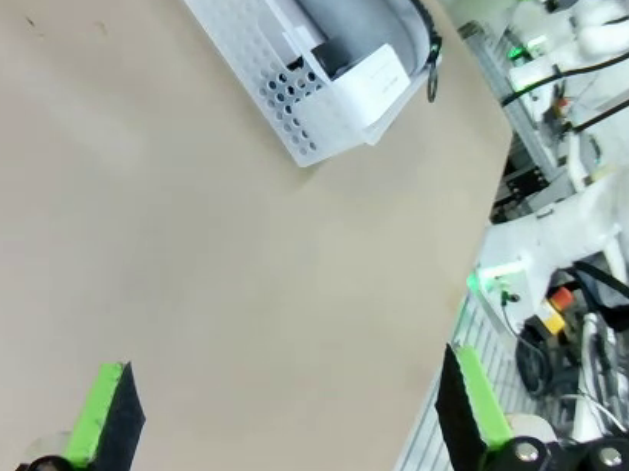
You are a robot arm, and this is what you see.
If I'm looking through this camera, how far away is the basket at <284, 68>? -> 0.422 m
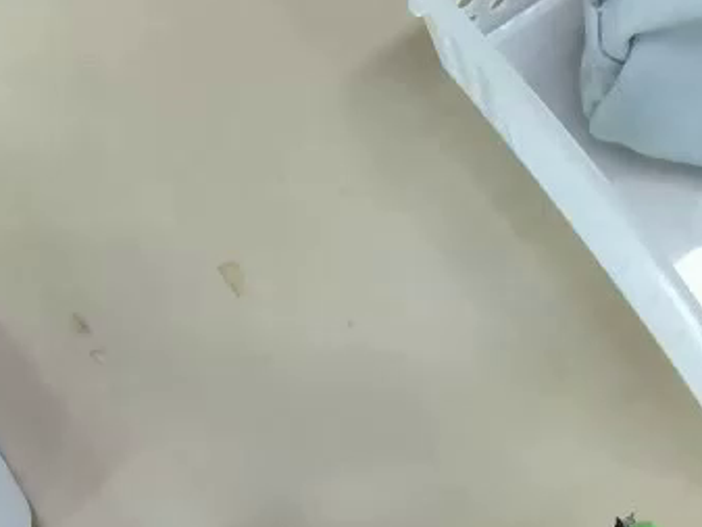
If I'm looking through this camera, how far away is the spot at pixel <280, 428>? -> 0.239 m
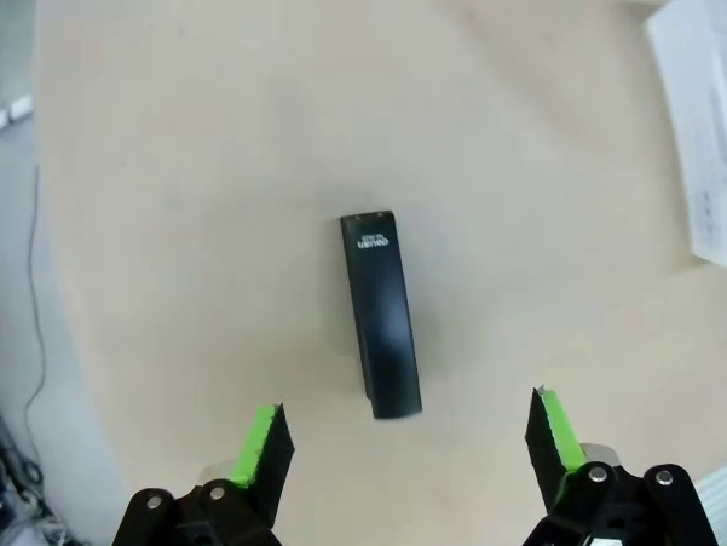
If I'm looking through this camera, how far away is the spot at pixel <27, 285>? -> 1.105 m
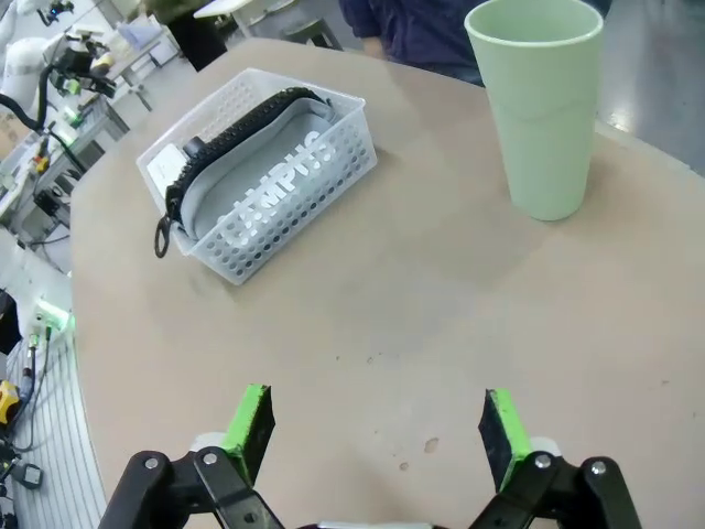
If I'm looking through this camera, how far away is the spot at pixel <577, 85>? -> 0.177 m
